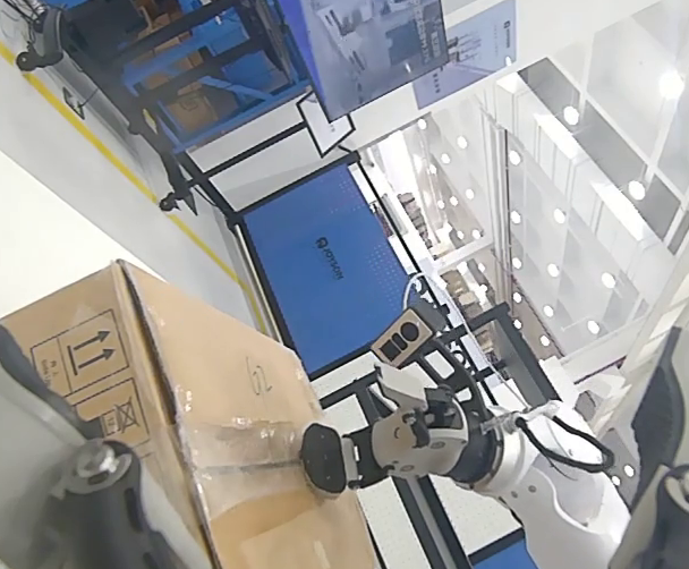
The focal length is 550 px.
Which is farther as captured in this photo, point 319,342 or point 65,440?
point 319,342

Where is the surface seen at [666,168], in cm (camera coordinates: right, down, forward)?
(322.3, -117.9, 512.8)

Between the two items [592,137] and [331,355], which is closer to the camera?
[331,355]

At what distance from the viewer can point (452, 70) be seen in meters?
3.720

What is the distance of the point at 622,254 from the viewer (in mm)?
5446

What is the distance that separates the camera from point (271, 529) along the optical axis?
309mm

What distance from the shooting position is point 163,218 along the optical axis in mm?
3037

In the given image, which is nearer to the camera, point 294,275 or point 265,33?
point 265,33

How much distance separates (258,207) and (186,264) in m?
1.414

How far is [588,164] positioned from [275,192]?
330.0cm

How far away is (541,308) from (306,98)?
159.24 inches

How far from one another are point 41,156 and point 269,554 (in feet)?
7.248

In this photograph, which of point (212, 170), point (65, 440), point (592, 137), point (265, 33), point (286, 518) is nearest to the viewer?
point (65, 440)

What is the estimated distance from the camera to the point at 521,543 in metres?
2.795

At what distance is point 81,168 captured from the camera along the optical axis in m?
2.382

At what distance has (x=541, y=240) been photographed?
19.931ft

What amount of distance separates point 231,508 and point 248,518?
0.058 ft

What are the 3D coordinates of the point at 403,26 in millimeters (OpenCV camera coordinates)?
(310, -1342, 2848)

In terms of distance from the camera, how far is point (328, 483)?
425mm

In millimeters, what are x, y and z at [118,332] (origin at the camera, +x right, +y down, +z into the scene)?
(-110, 24, 274)

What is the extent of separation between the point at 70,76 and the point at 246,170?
1.420 metres

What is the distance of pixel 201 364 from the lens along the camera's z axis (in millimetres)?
320

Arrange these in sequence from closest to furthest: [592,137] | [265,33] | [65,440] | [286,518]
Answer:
[65,440]
[286,518]
[265,33]
[592,137]
